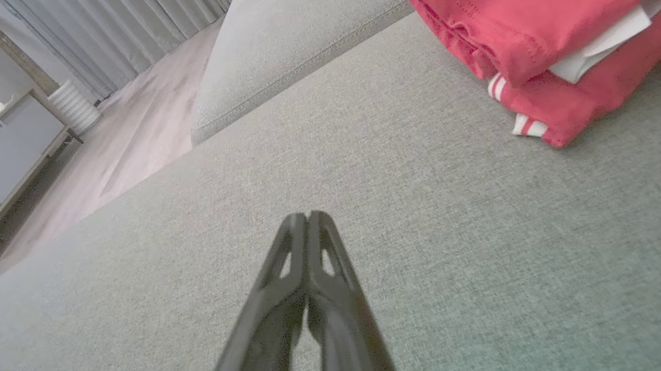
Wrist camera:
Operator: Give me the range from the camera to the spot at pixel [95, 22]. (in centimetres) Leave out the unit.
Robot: 339.5
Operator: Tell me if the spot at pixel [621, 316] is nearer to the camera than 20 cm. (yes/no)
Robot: Yes
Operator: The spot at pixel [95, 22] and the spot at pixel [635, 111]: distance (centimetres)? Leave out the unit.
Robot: 412.5
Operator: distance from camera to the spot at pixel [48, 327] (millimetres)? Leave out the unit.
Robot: 313
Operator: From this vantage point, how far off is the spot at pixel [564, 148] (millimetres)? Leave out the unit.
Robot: 187
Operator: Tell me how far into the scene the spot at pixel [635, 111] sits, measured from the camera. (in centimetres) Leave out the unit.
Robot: 18.2
